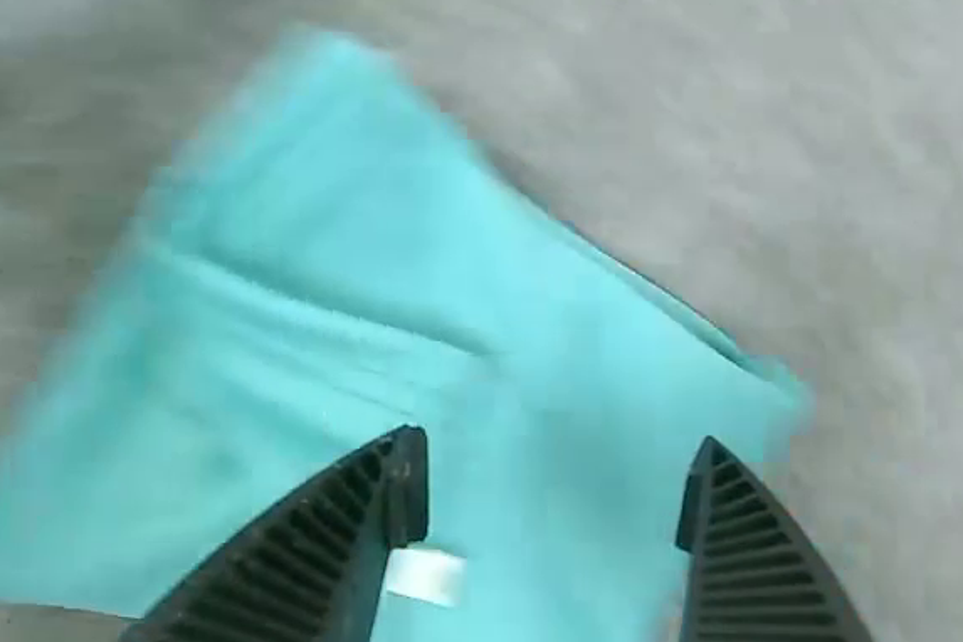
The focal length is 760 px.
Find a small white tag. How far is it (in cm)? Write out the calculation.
Location: (427, 575)
Opposite edges: (418, 599), (430, 550)
Size in the image = √((430 - 418)² + (599 - 550)²) = 50 px
Actual size ≈ 1.4 cm
Depth = focal length × actual size / size in the image = 760 × 1.4 / 50 = 21.3 cm
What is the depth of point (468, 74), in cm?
20.9
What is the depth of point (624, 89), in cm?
21.5
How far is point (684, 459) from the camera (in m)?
0.22
